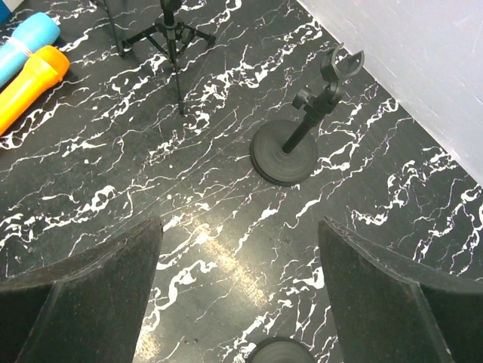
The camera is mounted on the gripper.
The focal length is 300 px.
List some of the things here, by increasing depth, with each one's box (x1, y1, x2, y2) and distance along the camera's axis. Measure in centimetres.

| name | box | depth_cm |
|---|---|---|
| orange flashlight | [0, 45, 70, 136] | 43.2 |
| black tripod | [91, 0, 216, 115] | 44.1 |
| black round base | [250, 119, 318, 186] | 47.8 |

